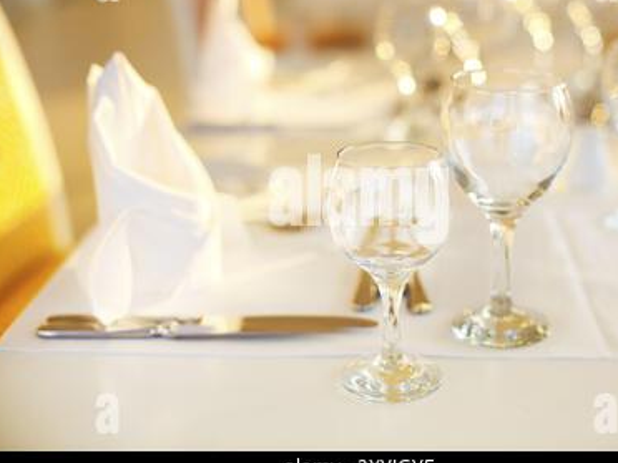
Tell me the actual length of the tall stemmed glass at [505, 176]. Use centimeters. 17.3
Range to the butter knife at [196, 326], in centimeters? 106.0
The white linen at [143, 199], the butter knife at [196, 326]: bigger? butter knife
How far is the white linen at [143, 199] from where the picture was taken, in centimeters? 110.6
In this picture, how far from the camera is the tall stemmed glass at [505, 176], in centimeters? 109.2
